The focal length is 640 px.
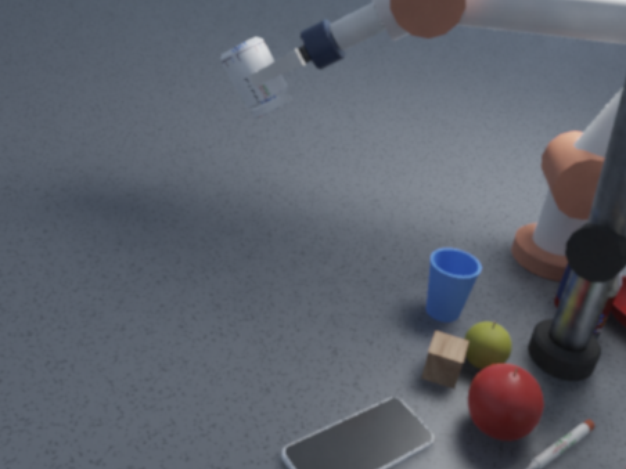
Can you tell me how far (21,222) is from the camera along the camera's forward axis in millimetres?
961

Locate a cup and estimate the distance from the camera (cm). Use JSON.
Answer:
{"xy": [449, 287], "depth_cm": 81.6}

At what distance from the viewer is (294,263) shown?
3.083 feet

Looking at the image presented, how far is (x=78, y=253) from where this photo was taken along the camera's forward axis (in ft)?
2.983

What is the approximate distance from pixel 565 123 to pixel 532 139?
0.204 m

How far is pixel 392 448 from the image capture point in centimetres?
65.7

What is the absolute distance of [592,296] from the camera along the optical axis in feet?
2.380

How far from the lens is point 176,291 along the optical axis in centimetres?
86.0

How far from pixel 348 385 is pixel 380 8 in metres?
0.485

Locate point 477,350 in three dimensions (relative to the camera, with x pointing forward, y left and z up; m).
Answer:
(0.754, -0.200, -0.141)

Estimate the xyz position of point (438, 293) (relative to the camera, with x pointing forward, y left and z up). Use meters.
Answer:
(0.833, -0.168, -0.079)

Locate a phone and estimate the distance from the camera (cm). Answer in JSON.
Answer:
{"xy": [356, 448], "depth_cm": 65.4}

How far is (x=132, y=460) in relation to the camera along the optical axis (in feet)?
2.090

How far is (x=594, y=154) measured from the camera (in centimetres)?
88.3

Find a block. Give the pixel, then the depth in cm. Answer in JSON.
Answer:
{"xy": [445, 360], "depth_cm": 73.4}
